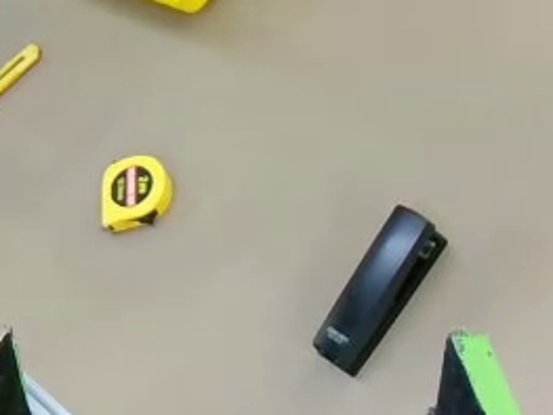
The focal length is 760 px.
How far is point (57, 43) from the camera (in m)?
0.789
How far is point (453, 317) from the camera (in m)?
0.502
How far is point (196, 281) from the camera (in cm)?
58.9
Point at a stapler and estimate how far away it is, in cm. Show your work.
Position in the image: (379, 289)
Endpoints: (328, 361), (426, 219)
Apparent size = √((426 - 328)² + (361 - 219)²) = 173 px
Physical size ≈ 11.5 cm
Depth = focal length · physical size / apparent size = 760 · 11.5 / 173 = 50.5 cm
